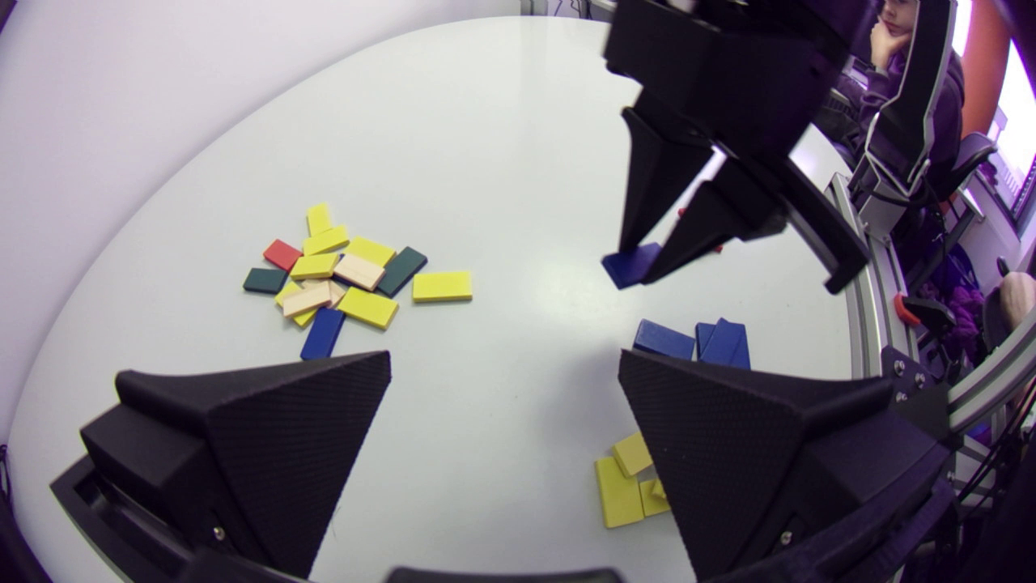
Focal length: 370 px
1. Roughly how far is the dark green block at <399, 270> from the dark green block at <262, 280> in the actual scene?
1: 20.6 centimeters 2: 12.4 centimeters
2
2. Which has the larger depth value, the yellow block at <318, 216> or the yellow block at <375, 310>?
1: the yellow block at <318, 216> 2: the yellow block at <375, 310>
1
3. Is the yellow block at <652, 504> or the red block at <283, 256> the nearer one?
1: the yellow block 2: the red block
1
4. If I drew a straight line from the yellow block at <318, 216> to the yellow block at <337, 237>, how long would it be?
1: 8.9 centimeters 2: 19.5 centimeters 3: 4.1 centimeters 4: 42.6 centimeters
3
